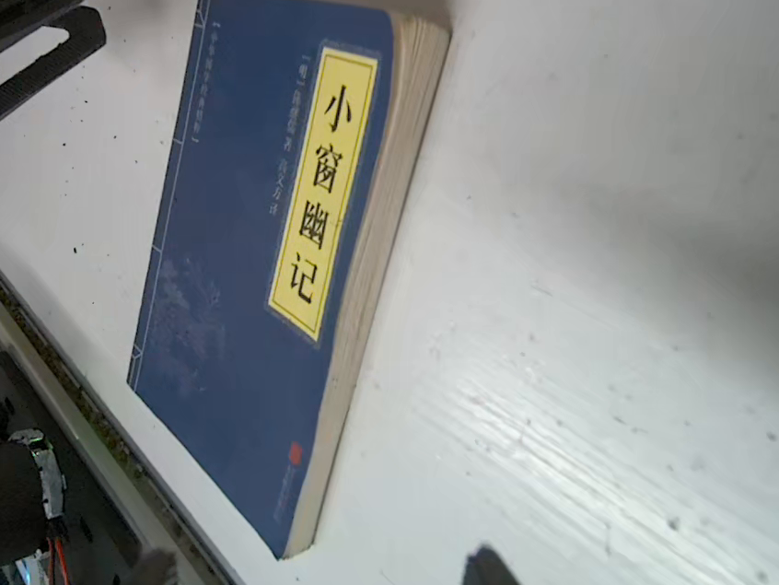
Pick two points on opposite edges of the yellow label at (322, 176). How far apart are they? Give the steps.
Physical size ≈ 9.2 cm
Edge pixels: (291, 323), (349, 52)
Size in pixels = √((349 - 291)² + (323 - 52)²) = 277 px
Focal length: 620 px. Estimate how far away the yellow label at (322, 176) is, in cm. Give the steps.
Depth = focal length · physical size / size in pixels = 620 · 9.2 / 277 = 20.6 cm
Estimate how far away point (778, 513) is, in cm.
14.2
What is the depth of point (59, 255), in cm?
37.8
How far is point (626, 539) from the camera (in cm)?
16.3
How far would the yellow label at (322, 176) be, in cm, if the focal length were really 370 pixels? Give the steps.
Depth = focal length · physical size / size in pixels = 370 · 9.2 / 277 = 12.3 cm
